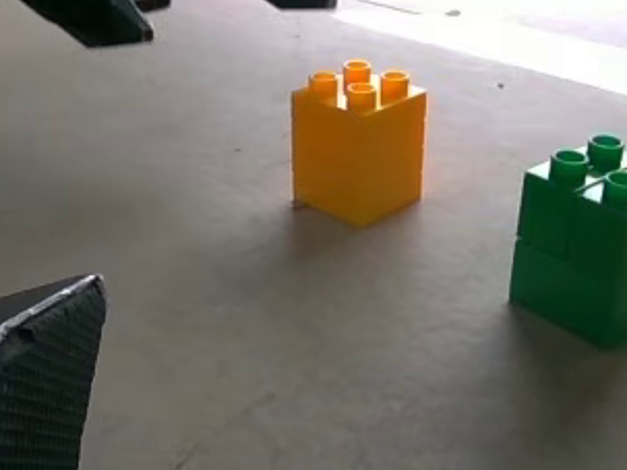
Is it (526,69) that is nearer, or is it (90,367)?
(90,367)

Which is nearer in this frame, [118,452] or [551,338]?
[118,452]

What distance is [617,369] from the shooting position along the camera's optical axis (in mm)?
201

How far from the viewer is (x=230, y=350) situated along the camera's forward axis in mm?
209

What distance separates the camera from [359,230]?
0.860ft

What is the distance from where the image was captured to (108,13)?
27.0cm

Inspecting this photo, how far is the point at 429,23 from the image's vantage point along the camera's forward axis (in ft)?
1.485

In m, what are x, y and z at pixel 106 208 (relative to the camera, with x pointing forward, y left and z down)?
(0.276, 0.070, -0.009)

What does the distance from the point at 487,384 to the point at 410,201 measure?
93mm

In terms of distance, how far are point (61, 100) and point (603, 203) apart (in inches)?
9.72

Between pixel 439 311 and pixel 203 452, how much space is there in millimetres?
77

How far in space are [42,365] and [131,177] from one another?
0.220 meters

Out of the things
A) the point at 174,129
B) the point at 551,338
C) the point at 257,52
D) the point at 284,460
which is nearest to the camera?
the point at 284,460

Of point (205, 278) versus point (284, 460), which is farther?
point (205, 278)

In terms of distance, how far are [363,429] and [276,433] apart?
0.019 m

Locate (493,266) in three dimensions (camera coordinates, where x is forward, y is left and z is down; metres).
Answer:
(0.242, -0.052, 0.009)

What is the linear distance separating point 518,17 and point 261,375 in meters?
0.331

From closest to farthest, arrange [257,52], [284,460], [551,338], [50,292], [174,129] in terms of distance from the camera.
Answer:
[50,292] → [284,460] → [551,338] → [174,129] → [257,52]

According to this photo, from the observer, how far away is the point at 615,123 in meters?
0.330

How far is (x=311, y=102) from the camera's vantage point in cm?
25.8

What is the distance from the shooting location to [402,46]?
419 mm

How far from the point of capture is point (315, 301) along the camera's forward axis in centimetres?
22.8

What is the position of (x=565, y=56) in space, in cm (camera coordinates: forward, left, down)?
(40.2, -12.4, -8.8)
